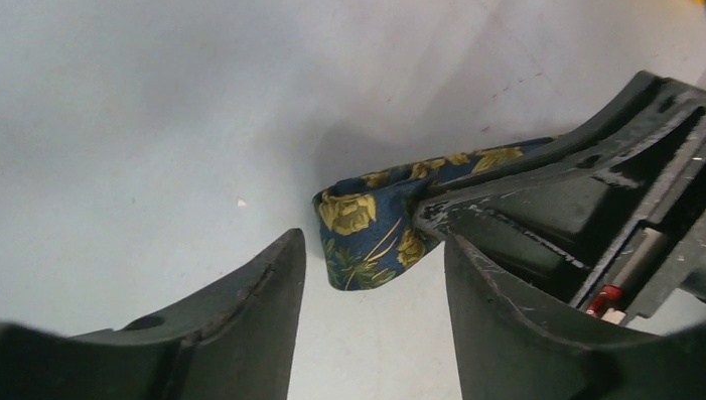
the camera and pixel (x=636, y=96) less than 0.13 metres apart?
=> No.
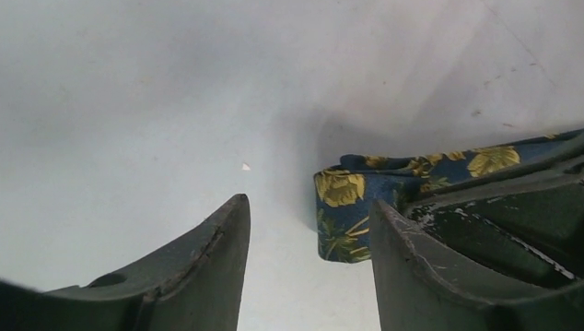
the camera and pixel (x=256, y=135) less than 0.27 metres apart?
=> Yes.
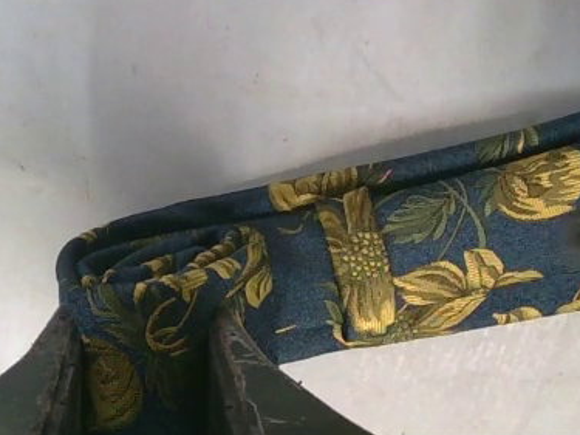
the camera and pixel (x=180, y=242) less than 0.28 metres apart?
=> Yes.
